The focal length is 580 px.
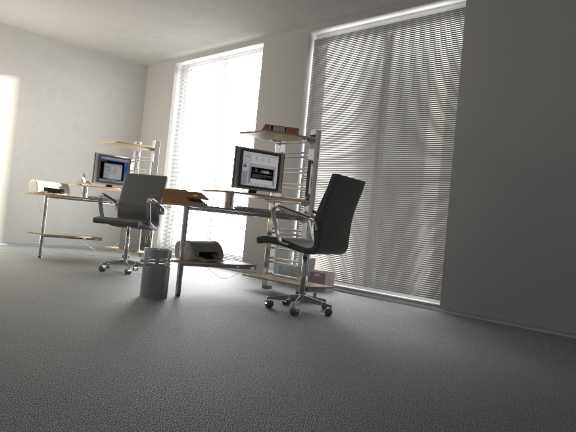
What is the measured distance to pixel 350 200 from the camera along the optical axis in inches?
176

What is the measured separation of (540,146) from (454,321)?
1.60m

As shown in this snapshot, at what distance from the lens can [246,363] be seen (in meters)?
2.67

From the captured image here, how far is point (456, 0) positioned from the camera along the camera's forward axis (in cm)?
556

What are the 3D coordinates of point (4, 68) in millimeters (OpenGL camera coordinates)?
(-3865, 2015, -7830)

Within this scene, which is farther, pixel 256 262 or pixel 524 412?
pixel 256 262

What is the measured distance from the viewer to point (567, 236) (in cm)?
461

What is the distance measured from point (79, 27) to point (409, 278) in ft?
17.7

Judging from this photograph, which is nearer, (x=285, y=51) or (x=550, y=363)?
(x=550, y=363)

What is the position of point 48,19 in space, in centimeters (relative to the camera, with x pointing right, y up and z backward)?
(-309, 254, -743)

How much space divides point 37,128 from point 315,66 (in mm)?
4162

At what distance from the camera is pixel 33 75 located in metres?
8.10

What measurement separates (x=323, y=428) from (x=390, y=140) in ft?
14.5

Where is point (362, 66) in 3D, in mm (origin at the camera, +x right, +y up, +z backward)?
(806, 1621, -6292)

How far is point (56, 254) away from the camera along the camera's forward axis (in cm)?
728

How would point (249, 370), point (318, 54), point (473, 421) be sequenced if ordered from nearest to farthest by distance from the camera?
point (473, 421)
point (249, 370)
point (318, 54)

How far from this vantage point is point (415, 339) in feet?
12.3

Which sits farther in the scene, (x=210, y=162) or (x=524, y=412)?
(x=210, y=162)

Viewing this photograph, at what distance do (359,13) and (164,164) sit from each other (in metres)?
3.92

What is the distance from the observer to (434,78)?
5648 mm

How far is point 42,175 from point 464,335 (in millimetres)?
6474

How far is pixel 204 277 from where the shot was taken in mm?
6277

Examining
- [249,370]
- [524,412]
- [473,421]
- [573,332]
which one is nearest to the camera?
[473,421]
